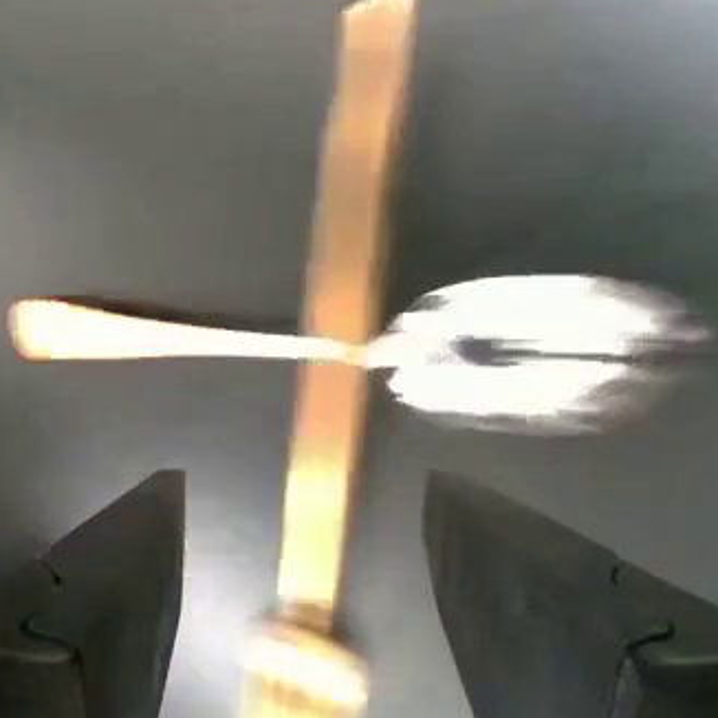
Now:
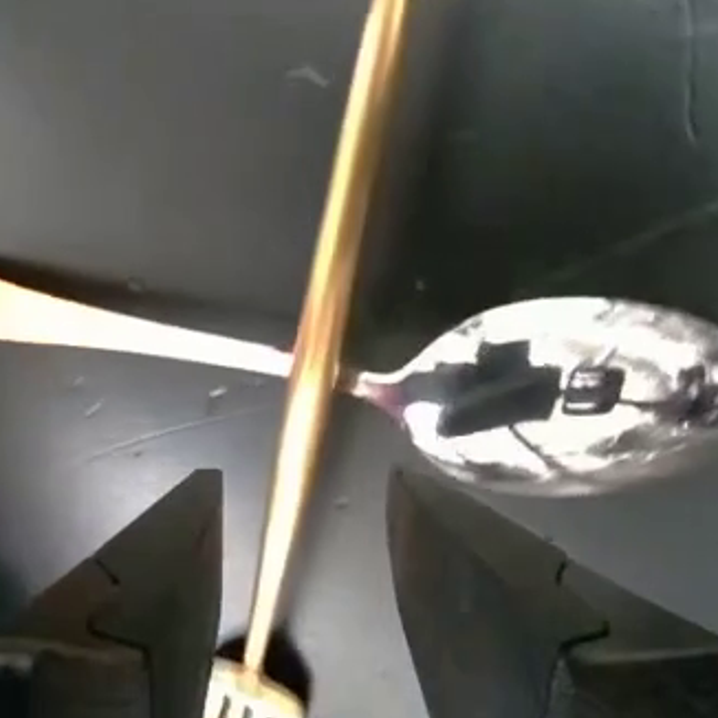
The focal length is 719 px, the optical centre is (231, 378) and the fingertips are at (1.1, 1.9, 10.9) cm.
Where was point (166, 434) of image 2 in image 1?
[214, 425]
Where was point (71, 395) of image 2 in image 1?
[137, 402]
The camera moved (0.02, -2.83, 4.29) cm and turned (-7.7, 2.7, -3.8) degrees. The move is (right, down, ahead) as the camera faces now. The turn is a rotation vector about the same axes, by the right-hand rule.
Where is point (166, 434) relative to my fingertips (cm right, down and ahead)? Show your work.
Same point in image 1: (214, 425)
Lens distortion: small
With the camera's turn undone = (214, 425) rotated by (7.7, -2.7, 3.8) degrees = (180, 326)
Parallax in y = 326 - 434 = -108 px
Pixels from centre = 326 - 378 = -52 px
Depth = (focal length · move down - pixels from centre · move ahead) / parallax = (719 · (-2.83) - (-52) · 4.29) / (-108) = (-2034.77 - (-223.08)) / (-108) = -1811.69 / (-108) = 16.8 cm
Right of the camera = (x - centre x) · depth / focal length = (166 - 231) · 16.8 / 719 = -1.5 cm
Down from the camera = (y - centre y) · depth / focal length = (434 - 378) · 16.8 / 719 = 1.3 cm
From the fingertips = (right, down, depth) - fingertips = (-1.5, 1.3, 16.8) - (1.1, 1.9, 10.9) = (-2.6, -0.6, 5.9) cm
Is that point where the fingertips would close? no
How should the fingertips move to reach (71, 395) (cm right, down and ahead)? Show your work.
Same point in image 1: (137, 402)
Lens distortion: small
With the camera's turn undone = (137, 402) rotated by (7.7, -2.7, 3.8) degrees = (104, 297)
Parallax in y = 297 - 395 = -98 px
Pixels from centre = 297 - 378 = -81 px
Depth = (focal length · move down - pixels from centre · move ahead) / parallax = (719 · (-2.83) - (-81) · 4.29) / (-98) = (-2034.77 - (-347.49)) / (-98) = -1687.28 / (-98) = 17.2 cm
Right of the camera = (x - centre x) · depth / focal length = (71 - 231) · 17.2 / 719 = -3.8 cm
Down from the camera = (y - centre y) · depth / focal length = (395 - 378) · 17.2 / 719 = 0.4 cm
From the fingertips = (right, down, depth) - fingertips = (-3.8, 0.4, 17.2) - (1.1, 1.9, 10.9) = (-4.9, -1.5, 6.3) cm
Is that point where the fingertips would close? no
